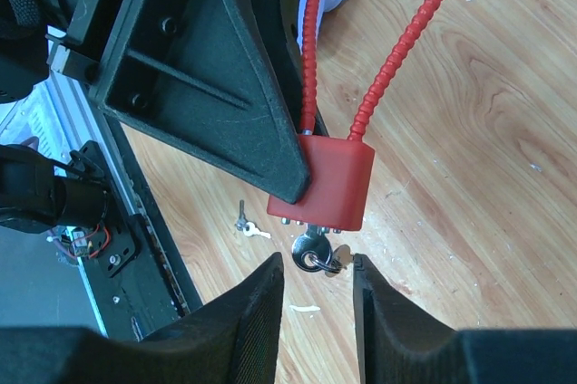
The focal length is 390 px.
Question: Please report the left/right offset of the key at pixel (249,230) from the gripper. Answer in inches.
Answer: It's 3.5 inches left.

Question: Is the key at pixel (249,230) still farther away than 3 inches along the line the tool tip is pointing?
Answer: Yes.

